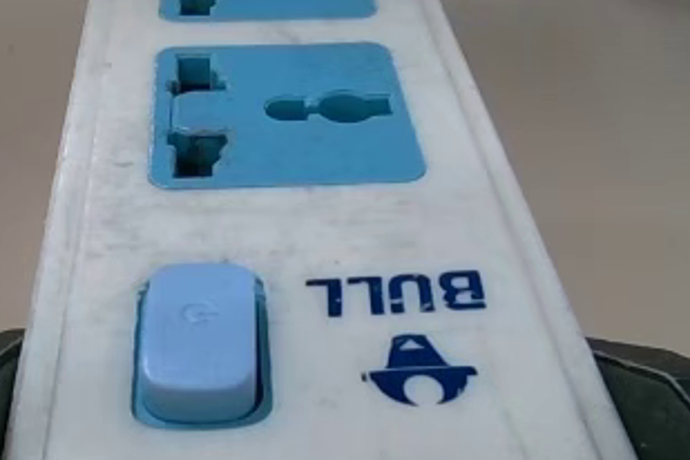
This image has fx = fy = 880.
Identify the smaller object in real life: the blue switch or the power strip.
the blue switch
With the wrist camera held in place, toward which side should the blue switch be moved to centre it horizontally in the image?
right
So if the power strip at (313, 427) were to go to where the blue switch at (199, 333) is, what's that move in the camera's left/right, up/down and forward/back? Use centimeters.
left 1.0cm, up 0.8cm, forward 0.3cm
